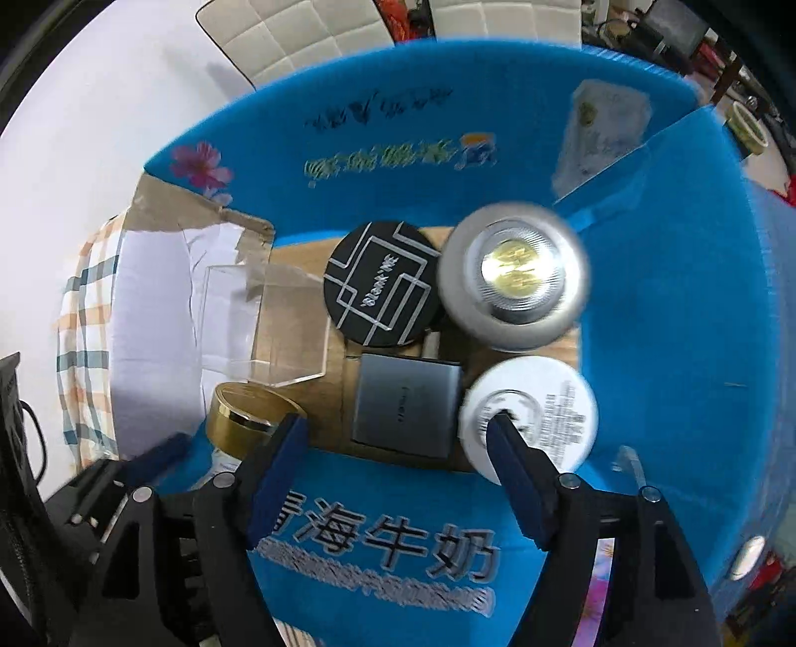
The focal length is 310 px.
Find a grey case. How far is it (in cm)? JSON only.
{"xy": [403, 407], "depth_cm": 14.8}
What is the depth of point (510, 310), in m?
0.11
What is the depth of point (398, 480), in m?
0.17
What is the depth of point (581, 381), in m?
0.11
